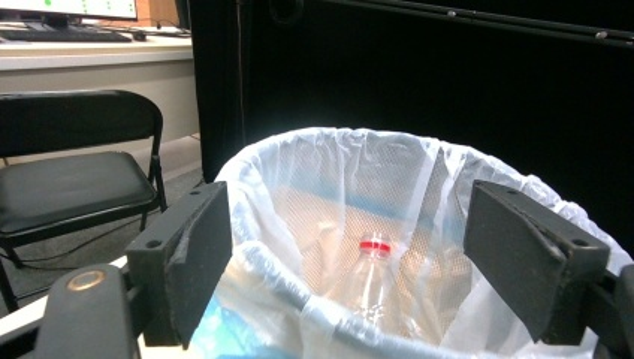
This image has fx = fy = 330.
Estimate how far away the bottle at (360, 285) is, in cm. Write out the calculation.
Physical size ≈ 5.9 cm
Opposite edges: (338, 289), (394, 281)
Apparent size = √((394 − 338)² + (289 − 281)²) = 57 px
Distance = focal length × physical size ÷ apparent size = 330 × 5.9 ÷ 57 = 34.2 cm
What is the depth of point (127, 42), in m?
1.486
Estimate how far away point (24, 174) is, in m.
1.004
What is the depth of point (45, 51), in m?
1.190
